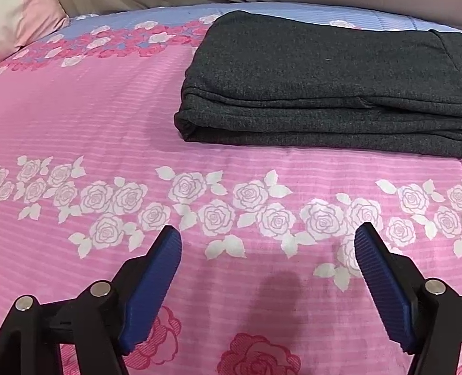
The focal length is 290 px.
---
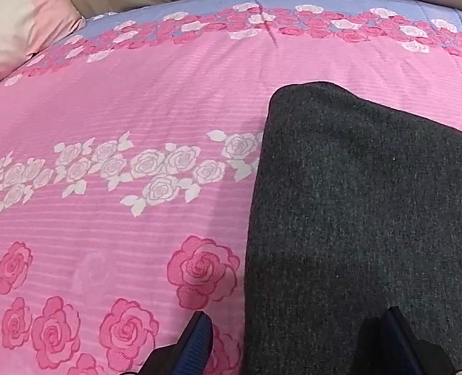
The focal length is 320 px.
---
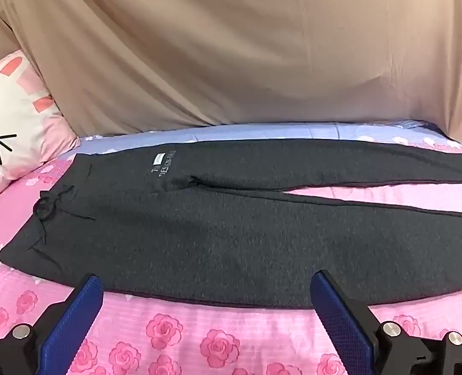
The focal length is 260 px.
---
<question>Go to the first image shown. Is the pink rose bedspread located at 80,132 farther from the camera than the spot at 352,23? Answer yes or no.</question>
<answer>no</answer>
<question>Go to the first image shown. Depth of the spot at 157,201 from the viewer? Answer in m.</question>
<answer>0.178</answer>
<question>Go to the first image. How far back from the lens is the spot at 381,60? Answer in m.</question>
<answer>0.224</answer>
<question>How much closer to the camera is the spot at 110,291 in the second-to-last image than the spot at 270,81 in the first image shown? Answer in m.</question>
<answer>0.033</answer>
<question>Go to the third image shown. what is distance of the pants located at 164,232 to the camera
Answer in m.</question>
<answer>0.341</answer>
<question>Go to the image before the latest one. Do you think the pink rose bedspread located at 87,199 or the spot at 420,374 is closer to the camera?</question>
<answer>spot at 420,374</answer>
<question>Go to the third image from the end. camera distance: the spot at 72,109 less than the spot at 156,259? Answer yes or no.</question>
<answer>no</answer>
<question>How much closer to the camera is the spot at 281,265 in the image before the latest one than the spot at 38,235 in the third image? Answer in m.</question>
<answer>0.193</answer>
